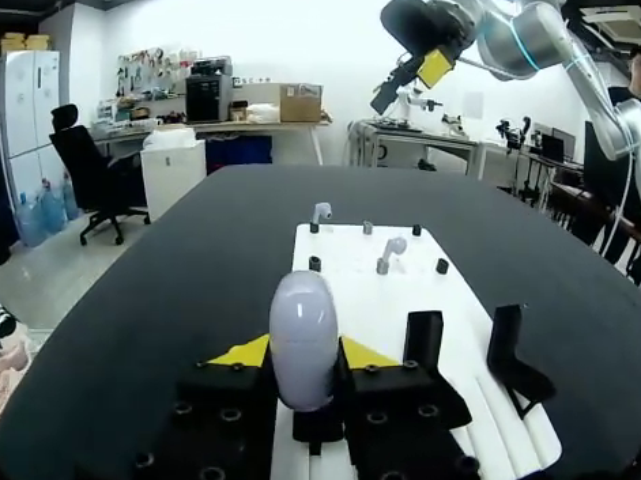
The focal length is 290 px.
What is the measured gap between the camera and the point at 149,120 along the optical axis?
239.6 centimetres

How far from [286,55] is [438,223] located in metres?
2.875

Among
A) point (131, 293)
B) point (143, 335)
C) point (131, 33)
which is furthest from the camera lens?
point (131, 33)

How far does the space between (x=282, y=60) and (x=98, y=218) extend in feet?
7.664

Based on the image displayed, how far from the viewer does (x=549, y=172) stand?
251.8 centimetres

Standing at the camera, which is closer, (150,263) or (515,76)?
(150,263)

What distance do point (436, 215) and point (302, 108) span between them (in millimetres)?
2156

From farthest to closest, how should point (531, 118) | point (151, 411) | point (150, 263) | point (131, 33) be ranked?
point (531, 118), point (131, 33), point (150, 263), point (151, 411)

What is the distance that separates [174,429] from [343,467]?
8.9 centimetres

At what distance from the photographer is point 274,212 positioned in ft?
1.278

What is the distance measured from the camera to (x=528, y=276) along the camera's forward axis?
0.264 metres

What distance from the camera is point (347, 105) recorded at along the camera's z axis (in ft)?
9.004

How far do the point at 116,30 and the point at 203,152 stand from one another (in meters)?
2.464

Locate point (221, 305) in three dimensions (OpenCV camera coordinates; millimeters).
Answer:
(-79, 53, 216)

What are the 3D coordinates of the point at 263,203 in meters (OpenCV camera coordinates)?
(-0.085, -0.055, 0.422)

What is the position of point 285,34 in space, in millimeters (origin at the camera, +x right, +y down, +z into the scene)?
(-349, -2125, 2406)

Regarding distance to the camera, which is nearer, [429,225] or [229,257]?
[229,257]

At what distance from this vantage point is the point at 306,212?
0.394m

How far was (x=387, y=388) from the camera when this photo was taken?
7.1 cm

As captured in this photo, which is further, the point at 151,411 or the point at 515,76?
the point at 515,76

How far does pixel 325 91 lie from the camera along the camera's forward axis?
2682mm

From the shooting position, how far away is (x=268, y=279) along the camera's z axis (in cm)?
25.1

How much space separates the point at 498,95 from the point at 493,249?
11.449 ft
